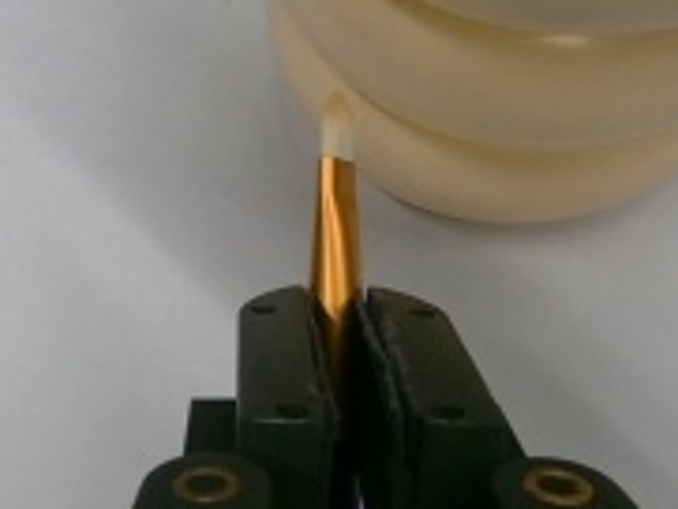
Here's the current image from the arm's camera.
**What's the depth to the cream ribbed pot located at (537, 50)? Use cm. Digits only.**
12.6

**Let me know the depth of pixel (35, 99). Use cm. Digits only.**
19.9

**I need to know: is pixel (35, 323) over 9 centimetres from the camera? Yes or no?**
Yes

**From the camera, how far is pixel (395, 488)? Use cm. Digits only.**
7.8

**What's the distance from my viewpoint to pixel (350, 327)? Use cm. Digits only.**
9.9

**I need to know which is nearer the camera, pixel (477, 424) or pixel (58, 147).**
pixel (477, 424)

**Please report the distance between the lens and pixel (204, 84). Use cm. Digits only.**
20.0

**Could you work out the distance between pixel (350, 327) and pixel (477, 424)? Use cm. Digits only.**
2.8

